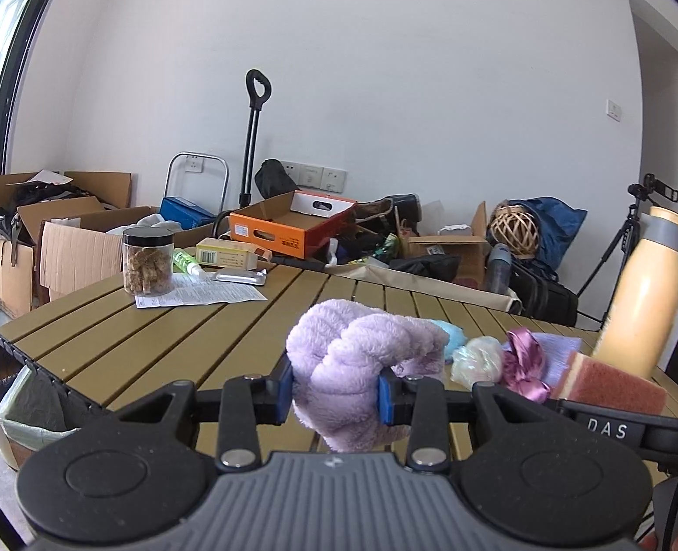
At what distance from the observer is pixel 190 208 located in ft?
3.778

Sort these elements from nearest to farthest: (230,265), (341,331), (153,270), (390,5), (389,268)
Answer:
(341,331) < (153,270) < (230,265) < (389,268) < (390,5)

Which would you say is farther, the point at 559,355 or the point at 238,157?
the point at 238,157

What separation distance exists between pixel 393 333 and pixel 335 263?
0.621 meters

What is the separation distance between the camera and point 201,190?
1.252 meters

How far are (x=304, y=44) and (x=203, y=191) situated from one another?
0.741m

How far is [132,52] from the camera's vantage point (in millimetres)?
1092

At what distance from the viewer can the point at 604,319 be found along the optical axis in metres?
0.940

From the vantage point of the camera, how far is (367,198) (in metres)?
1.204

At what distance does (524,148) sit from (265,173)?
39.79 inches

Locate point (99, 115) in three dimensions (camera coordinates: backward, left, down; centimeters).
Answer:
(-118.0, 122.1, -83.1)

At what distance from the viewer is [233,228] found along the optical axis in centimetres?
80.0

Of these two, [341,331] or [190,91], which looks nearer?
[341,331]

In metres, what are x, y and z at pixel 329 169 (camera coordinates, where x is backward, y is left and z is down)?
(-1.195, 0.036, -0.404)

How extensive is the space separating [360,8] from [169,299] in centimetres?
130.5

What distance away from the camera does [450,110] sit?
1.079m

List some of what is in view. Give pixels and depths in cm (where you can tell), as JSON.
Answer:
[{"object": "clear plastic wad", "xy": [477, 360]}, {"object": "fluffy lilac headband", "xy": [359, 362], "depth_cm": 12.1}, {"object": "jar", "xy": [147, 262], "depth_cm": 42.3}, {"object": "lined trash bin", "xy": [32, 410]}, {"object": "slatted table", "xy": [163, 336], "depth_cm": 33.9}]

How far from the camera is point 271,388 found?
10.0 cm
